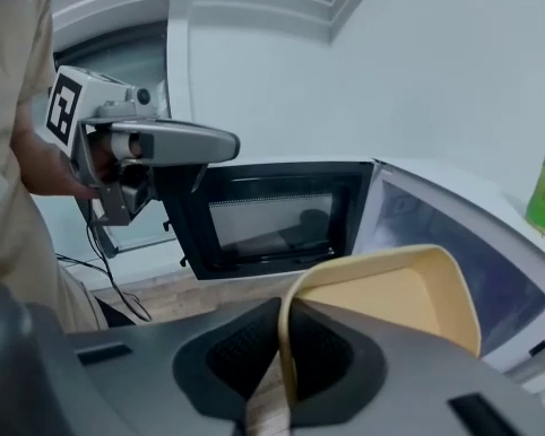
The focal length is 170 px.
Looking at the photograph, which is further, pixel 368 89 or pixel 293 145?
pixel 293 145

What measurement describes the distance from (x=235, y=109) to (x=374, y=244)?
0.997m

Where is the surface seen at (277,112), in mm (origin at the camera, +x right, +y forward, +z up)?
(24, 969, 666)

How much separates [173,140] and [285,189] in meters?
0.180

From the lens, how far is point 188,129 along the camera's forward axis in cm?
11.5

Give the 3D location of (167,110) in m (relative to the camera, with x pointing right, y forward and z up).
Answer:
(-0.728, 0.960, 0.727)

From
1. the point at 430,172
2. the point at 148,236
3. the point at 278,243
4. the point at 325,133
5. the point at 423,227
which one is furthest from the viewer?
the point at 148,236

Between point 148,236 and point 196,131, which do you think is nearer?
point 196,131

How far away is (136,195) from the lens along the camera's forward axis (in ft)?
0.484

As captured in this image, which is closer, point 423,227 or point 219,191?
point 219,191

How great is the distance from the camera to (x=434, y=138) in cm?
50.3

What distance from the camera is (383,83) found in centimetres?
62.7

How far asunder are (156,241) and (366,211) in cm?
163.6

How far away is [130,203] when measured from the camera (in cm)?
14.8

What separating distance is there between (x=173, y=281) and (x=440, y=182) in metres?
1.487

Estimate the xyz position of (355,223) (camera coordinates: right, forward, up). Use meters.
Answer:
(0.158, 0.304, -0.010)

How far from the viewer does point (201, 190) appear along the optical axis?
25.0cm

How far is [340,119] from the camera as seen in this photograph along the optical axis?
98.2cm

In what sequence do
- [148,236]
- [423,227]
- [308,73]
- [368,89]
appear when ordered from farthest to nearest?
[148,236], [308,73], [368,89], [423,227]

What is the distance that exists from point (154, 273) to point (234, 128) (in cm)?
122.4

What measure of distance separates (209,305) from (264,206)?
101.9 centimetres

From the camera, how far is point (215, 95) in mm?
821

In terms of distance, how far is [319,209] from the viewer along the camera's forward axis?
0.981ft
